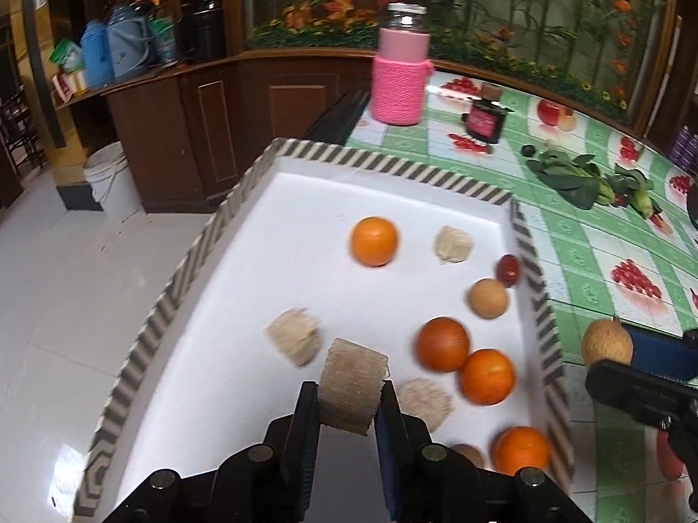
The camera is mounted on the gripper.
Depth comparison between the red fruit at pixel (508, 270) and the tray at pixel (361, 164): which is farther? Answer in a sentence. Answer: The tray is the farther one.
the dark jar at pixel (483, 118) vs the tan ball at pixel (488, 298), which is further away
Answer in a sentence. Answer: My answer is the dark jar.
Work out how far the green tablecloth at pixel (620, 255) is from the camera's viewpoint. I need it in cm. Answer in a sentence. Answer: That's 27.6 centimetres.
Give an estimate of the distance between the dark jar at pixel (483, 118) and the red fruit at pixel (508, 270). I need it in cm. Tell me briefly. Answer: approx 30.3 centimetres
